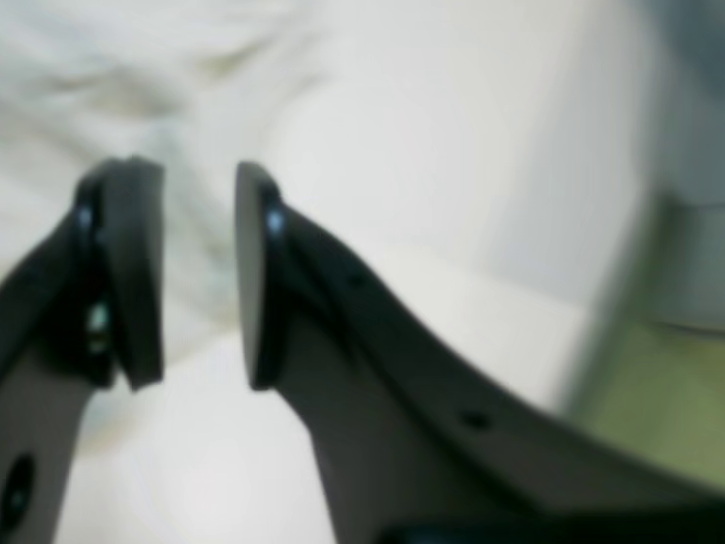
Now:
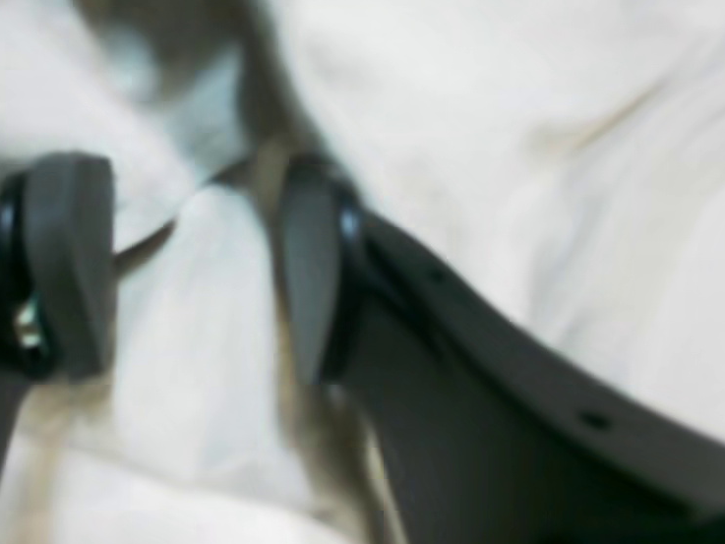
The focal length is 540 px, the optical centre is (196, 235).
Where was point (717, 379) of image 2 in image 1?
[366, 183]
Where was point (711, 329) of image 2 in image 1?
[358, 154]
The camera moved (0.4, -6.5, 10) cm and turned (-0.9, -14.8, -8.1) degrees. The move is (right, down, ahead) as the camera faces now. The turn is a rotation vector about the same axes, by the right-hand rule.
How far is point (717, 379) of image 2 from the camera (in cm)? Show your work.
Same point in image 1: (366, 183)
Lens distortion: too large to triangulate
Depth ~ 18.1 cm
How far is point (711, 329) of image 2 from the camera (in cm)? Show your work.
Same point in image 1: (358, 154)
Lens distortion: too large to triangulate
Depth ~ 18.0 cm
